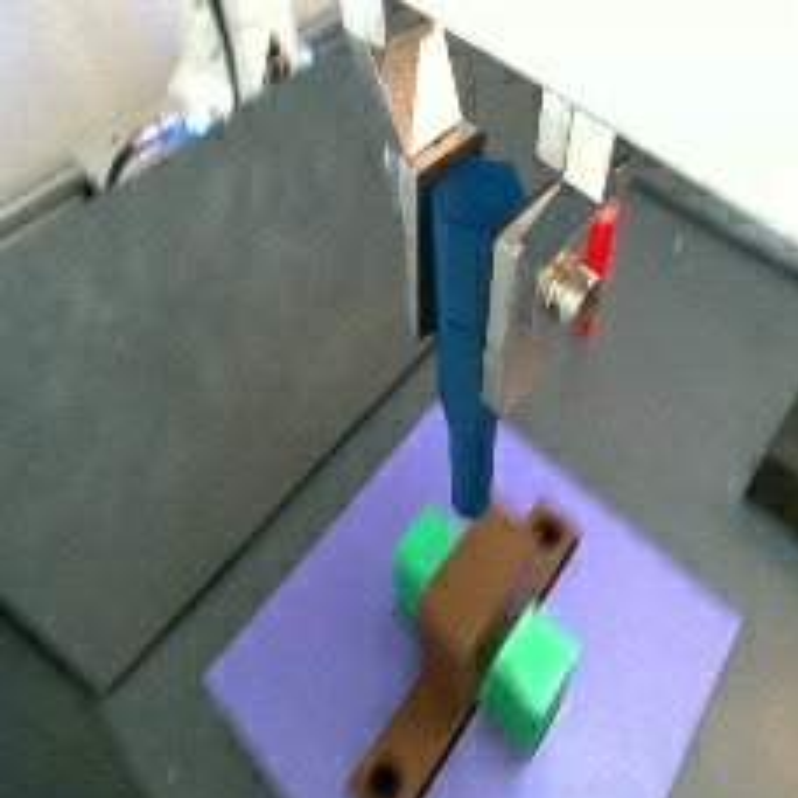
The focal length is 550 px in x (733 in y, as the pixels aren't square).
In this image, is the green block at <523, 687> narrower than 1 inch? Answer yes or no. No.
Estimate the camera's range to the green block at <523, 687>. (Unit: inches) 10.3 inches.
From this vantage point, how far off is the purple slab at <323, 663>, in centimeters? 32.4 centimeters.
